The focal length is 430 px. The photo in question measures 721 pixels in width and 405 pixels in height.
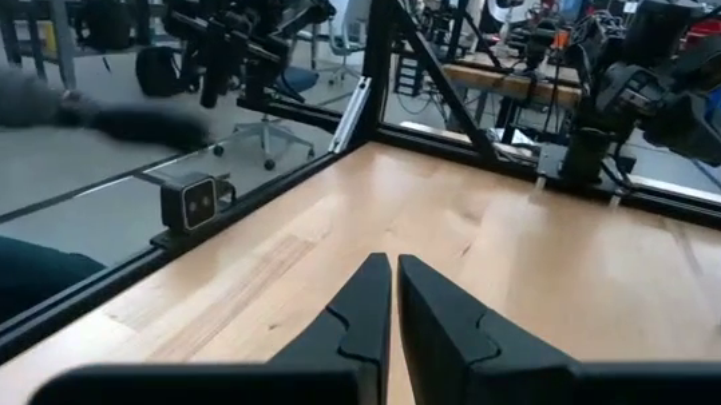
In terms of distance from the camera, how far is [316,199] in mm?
537

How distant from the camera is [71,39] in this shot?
305.7cm

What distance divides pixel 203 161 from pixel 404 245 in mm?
2523

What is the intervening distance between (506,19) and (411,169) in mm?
2411

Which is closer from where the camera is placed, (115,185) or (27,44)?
(115,185)

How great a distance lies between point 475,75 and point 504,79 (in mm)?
120

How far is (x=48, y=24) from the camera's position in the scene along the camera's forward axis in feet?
9.757

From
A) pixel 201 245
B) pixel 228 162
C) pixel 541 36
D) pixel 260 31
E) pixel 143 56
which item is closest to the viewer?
pixel 201 245

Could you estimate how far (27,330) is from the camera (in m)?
0.285

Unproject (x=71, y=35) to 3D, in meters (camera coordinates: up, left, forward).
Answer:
(1.203, 2.079, 3.069)

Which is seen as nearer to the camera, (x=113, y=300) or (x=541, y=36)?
(x=113, y=300)

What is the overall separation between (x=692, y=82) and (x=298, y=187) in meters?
0.469

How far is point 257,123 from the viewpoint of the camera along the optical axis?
3.188 meters

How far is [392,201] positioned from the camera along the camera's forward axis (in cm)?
56.1

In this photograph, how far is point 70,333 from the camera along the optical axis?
294 millimetres

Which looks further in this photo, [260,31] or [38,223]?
[38,223]

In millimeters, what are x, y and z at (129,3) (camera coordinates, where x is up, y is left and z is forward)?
(1631, 1894, 3497)

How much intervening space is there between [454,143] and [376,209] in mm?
288

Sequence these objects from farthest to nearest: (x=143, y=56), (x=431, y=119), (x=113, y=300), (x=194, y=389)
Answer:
1. (x=143, y=56)
2. (x=431, y=119)
3. (x=113, y=300)
4. (x=194, y=389)

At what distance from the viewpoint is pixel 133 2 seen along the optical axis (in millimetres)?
3505

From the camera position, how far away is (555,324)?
0.375 m

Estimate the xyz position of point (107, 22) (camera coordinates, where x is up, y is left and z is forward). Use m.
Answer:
(1.467, 2.054, 3.470)

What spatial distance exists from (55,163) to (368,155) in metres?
2.458
